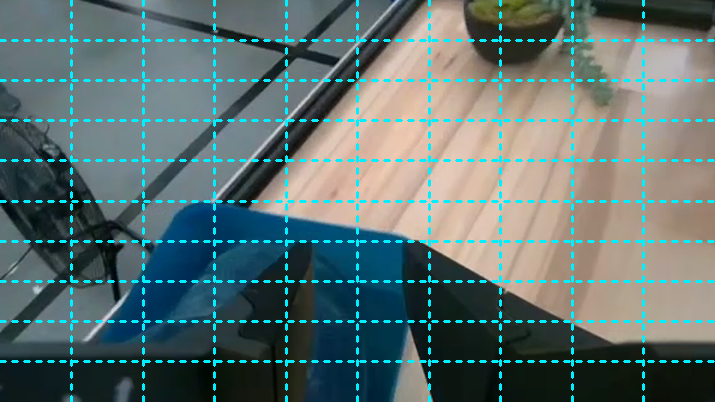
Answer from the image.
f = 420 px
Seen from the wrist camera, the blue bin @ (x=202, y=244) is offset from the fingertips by 108 mm left.
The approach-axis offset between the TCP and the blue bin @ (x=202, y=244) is 208 mm.
